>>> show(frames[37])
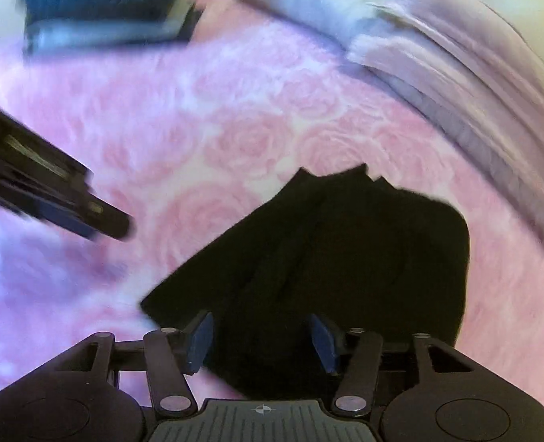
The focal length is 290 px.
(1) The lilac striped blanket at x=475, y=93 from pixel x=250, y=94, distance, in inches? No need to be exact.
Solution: The vector from the lilac striped blanket at x=475, y=93 to pixel x=250, y=94 has a length of 16 inches.
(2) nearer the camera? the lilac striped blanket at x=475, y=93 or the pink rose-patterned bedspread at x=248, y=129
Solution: Of the lilac striped blanket at x=475, y=93 and the pink rose-patterned bedspread at x=248, y=129, nearest the camera position is the pink rose-patterned bedspread.
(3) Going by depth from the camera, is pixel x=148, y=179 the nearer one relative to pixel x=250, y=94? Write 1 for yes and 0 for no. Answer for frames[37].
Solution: 1
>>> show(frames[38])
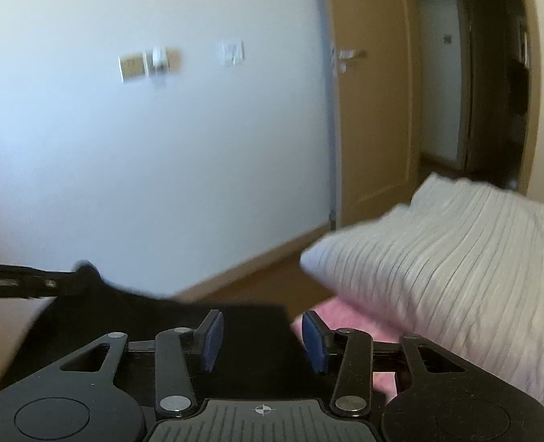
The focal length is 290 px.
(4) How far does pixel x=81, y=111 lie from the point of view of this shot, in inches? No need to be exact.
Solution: From where the picture was taken, pixel x=81, y=111 is about 34 inches away.
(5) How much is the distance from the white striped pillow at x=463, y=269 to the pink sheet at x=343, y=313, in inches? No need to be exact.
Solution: The white striped pillow at x=463, y=269 and the pink sheet at x=343, y=313 sit about 8 inches from each other.
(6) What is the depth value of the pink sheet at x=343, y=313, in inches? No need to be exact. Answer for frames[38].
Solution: The picture puts the pink sheet at x=343, y=313 at a depth of 19 inches.
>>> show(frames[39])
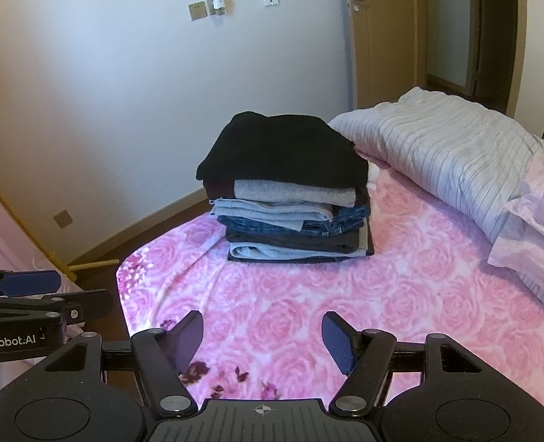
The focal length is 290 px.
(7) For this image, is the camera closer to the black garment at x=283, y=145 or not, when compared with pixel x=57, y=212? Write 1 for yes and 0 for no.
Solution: 1
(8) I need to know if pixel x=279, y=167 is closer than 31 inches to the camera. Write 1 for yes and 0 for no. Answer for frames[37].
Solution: 1
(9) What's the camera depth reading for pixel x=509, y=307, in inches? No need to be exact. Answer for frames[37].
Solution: The camera sees pixel x=509, y=307 at a depth of 12 inches.
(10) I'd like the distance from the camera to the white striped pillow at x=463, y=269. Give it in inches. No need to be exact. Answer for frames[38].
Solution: The picture puts the white striped pillow at x=463, y=269 at a depth of 14 inches.
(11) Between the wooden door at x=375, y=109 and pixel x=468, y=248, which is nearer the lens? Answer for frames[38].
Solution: Of the two, pixel x=468, y=248 and the wooden door at x=375, y=109, the one nearest the camera is pixel x=468, y=248.
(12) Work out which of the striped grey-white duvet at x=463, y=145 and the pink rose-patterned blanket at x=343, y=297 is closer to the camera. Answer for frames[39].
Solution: Looking at the striped grey-white duvet at x=463, y=145 and the pink rose-patterned blanket at x=343, y=297, the camera sits closer to the pink rose-patterned blanket.
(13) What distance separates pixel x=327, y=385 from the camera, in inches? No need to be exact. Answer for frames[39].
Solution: Pixel x=327, y=385 is at a depth of 17 inches.
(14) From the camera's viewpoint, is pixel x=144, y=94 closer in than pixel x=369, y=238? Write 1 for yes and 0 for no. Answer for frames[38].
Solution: 0
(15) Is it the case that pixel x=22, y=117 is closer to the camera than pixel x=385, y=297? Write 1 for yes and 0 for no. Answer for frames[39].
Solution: 0
